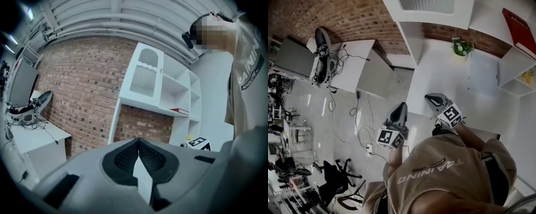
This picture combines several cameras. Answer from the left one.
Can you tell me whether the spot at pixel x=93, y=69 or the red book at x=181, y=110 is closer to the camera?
The red book at x=181, y=110.

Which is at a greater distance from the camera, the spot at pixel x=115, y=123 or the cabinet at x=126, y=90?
The spot at pixel x=115, y=123.

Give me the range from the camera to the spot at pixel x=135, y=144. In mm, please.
~96 mm.

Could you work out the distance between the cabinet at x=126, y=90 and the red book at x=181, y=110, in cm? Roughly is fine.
~51 cm.

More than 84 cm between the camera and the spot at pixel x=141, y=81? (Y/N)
N.

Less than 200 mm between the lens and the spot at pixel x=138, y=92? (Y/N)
N.

